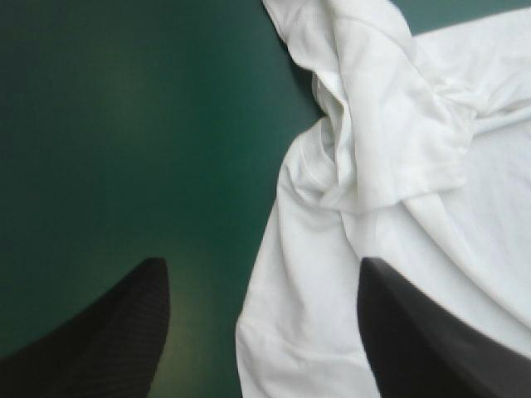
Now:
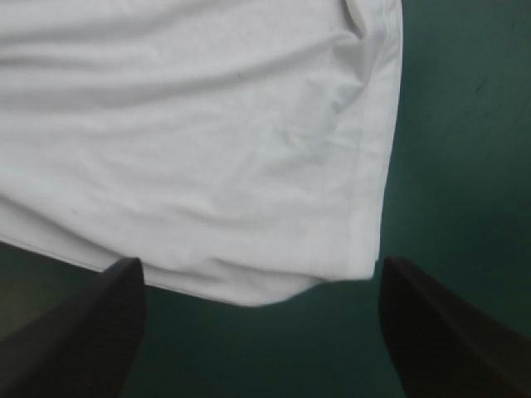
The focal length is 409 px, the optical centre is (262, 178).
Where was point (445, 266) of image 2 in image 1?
out of view
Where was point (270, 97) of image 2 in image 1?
out of view
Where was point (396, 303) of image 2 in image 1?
on the gripper
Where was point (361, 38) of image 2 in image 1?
out of view
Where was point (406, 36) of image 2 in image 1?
out of view
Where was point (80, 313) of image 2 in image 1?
on the gripper
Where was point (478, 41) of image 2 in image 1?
out of view
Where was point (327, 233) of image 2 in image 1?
out of view
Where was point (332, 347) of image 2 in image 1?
out of view
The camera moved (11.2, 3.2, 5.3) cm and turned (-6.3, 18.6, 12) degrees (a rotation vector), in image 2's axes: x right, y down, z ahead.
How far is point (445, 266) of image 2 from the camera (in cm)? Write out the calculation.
In image 1: out of view, so can't triangulate
Depth: about 33.6 cm
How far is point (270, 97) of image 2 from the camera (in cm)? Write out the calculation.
In image 1: out of view, so can't triangulate
Depth: about 32.5 cm
